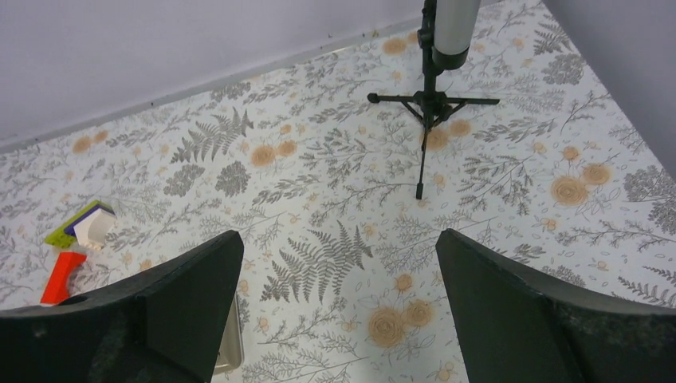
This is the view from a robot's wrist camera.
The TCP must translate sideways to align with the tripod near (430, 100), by 4.5 inches right.
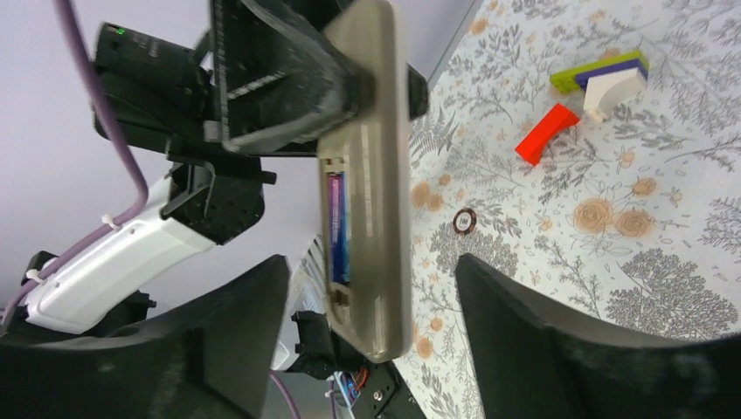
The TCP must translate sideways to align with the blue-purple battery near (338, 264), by 0.5 inches left.
